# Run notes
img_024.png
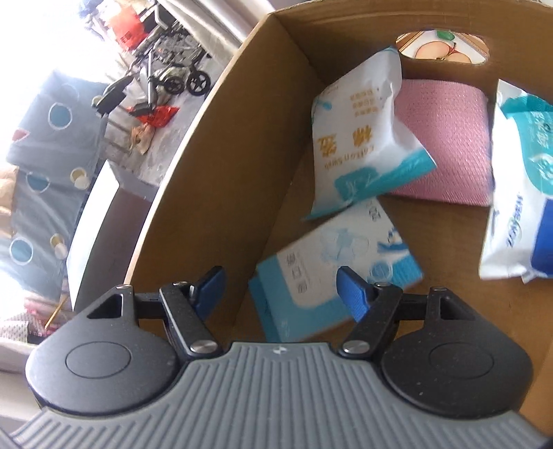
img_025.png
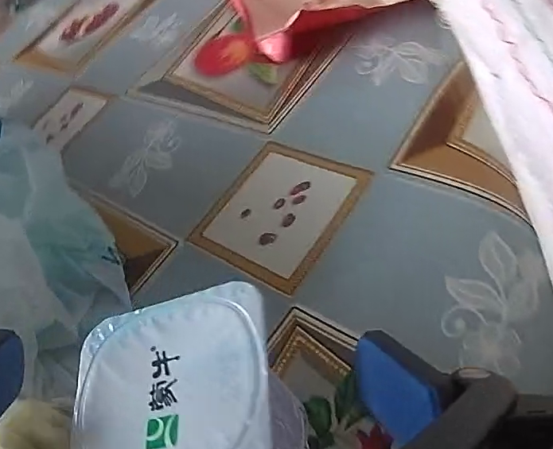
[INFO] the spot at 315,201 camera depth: 263 mm.
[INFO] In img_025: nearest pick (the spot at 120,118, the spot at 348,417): The spot at 348,417.
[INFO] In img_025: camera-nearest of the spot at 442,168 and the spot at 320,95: The spot at 442,168.
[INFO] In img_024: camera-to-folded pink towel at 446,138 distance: 152 mm.
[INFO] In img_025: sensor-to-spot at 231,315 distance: 141 mm.
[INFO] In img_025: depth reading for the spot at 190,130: 331 mm.
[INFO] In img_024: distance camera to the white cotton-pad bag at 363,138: 167 mm.
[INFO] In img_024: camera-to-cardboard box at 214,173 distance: 171 mm.
